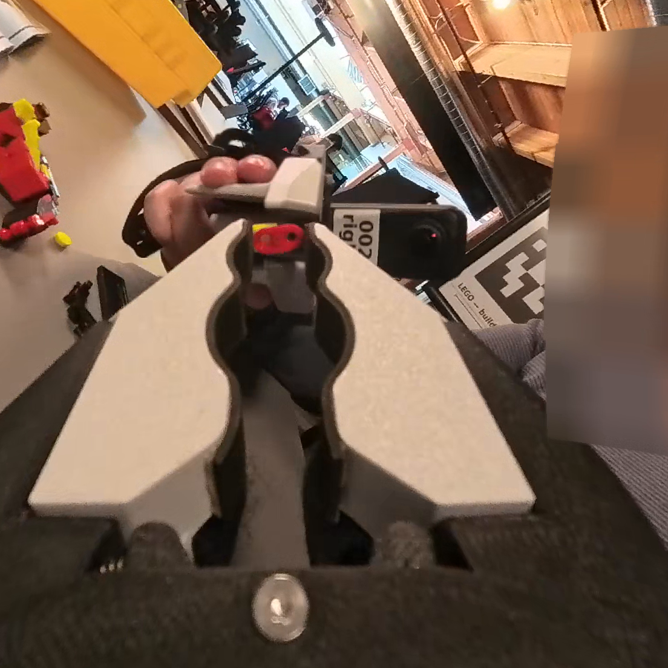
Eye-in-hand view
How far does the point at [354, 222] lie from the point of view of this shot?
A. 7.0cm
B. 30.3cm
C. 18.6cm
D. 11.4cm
B. 30.3cm
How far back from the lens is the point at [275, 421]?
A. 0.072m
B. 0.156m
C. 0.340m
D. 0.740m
C. 0.340m
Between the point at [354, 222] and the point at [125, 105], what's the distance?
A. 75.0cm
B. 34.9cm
B. 34.9cm
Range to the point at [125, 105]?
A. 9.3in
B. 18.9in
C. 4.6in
B. 18.9in
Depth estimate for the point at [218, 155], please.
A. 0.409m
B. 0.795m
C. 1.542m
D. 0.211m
D. 0.211m
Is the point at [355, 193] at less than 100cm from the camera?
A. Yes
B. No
B. No
